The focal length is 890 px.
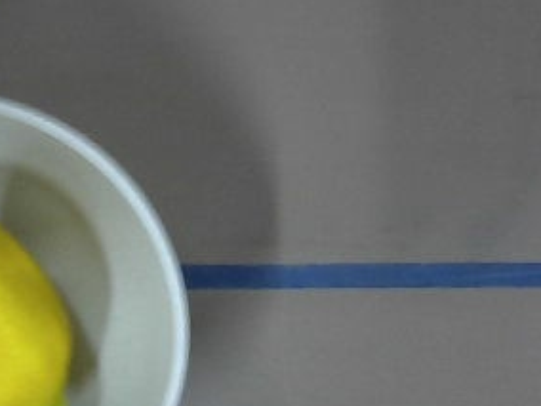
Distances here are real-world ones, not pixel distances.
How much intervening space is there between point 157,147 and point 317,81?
0.215 feet

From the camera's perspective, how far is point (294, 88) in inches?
13.22

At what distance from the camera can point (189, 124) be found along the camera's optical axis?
0.336 m

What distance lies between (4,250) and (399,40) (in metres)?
0.163

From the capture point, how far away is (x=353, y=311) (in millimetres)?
349

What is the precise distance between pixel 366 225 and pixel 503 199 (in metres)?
0.054

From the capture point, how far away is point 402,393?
0.354 metres

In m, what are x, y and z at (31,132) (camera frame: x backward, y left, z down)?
(-0.295, 0.081, -0.024)

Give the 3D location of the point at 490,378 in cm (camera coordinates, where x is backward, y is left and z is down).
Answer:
(-35.6, -8.7, 7.0)

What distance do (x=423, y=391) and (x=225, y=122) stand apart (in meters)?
0.132

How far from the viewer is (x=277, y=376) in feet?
1.150

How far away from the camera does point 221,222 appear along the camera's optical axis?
0.341m

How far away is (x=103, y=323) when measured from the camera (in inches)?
13.23

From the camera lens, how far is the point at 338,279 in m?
0.347

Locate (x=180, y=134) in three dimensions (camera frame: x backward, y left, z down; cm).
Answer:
(-33.6, 3.4, -2.6)

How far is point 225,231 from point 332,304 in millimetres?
51

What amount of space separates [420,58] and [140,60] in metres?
0.105

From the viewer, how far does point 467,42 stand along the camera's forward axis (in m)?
0.337
